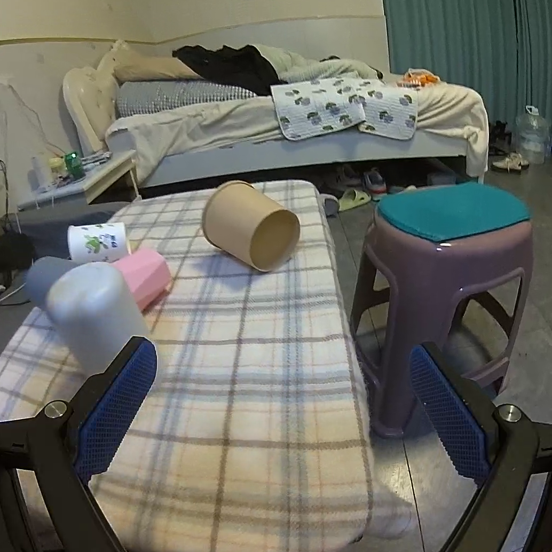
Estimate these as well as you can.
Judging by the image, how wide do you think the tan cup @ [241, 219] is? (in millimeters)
approximately 74 millimeters
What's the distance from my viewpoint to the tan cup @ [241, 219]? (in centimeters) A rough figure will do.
approximately 34 centimeters
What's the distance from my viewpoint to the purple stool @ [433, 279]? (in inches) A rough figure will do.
approximately 19 inches
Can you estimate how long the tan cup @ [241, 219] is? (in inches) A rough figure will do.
approximately 5 inches
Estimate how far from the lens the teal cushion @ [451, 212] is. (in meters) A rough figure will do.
approximately 0.54 meters
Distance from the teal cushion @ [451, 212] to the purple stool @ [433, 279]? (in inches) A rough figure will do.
approximately 6 inches
